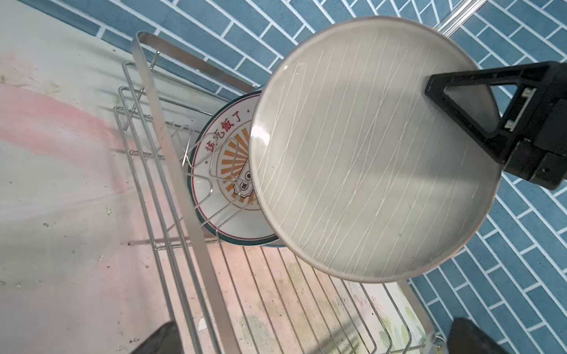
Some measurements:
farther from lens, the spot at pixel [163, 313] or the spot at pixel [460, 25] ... The spot at pixel [460, 25].
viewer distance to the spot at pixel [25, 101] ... 12 in.
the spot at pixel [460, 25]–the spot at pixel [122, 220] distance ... 34 in.
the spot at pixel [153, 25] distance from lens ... 18 in.
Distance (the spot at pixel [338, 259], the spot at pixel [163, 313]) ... 7 in.
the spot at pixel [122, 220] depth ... 11 in.
